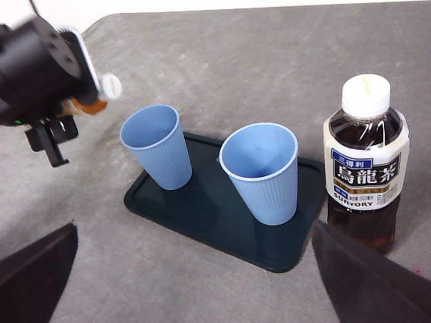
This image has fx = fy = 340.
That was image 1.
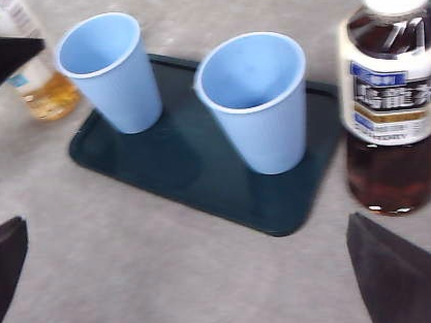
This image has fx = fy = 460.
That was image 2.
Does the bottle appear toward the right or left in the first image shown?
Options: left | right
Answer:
right
